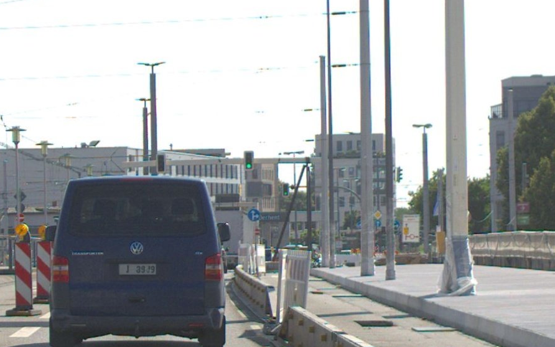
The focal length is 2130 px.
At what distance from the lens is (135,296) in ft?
70.9

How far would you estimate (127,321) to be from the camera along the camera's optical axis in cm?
2151

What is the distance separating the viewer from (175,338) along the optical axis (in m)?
21.7

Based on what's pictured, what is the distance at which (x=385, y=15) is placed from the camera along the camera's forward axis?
5940 cm

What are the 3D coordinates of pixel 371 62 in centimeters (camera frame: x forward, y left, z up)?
(5941, -259, 305)

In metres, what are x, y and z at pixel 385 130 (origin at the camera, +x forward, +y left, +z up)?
(59.32, -2.98, 1.18)

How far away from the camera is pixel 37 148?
2678 inches

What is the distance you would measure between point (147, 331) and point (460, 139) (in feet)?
57.0

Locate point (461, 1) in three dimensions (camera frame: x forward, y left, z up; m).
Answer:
(38.43, -3.30, 3.05)

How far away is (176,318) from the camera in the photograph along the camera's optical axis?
21547 millimetres

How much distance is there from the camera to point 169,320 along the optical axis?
21486 millimetres

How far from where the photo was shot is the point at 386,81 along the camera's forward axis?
59.4 m

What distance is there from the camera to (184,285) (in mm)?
21590
